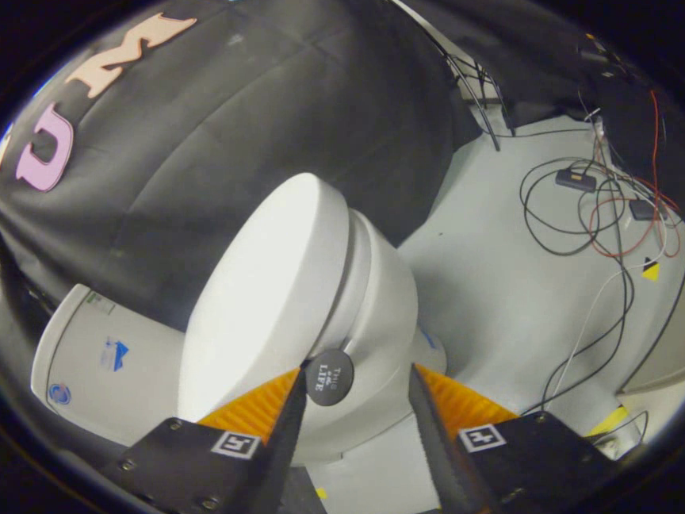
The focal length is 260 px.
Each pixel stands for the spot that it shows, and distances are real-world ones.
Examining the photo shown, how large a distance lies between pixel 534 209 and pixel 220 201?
78.5 cm

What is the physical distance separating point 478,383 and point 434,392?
0.401 metres

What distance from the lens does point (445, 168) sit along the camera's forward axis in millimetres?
822

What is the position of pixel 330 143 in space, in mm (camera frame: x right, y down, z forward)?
(-35, -341, 625)

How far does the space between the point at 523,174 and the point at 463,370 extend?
628 millimetres

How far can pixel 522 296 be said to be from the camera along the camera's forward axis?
422 mm

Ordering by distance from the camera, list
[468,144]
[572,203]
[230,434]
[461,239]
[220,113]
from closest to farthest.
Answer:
1. [230,434]
2. [572,203]
3. [220,113]
4. [461,239]
5. [468,144]

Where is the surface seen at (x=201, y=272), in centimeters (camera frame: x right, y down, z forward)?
(-41.1, 4.5, 68.1)

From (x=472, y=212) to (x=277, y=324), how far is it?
680mm

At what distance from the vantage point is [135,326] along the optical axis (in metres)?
0.426

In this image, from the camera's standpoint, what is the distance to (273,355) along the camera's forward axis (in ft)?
0.482

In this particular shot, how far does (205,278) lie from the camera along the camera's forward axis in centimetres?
69.4

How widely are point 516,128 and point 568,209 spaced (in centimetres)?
52.3

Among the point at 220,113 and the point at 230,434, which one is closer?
the point at 230,434

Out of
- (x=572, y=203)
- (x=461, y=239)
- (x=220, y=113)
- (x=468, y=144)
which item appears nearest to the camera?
(x=572, y=203)

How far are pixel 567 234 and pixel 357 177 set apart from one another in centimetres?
56.0

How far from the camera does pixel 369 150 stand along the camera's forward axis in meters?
0.667

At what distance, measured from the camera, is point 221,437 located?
6.0 cm

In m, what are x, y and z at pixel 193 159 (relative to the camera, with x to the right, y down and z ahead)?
(-0.370, -0.283, 0.525)

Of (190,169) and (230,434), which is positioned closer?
(230,434)

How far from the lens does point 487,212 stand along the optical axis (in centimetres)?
61.9

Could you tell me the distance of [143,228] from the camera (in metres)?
0.555

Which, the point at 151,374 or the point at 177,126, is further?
the point at 177,126
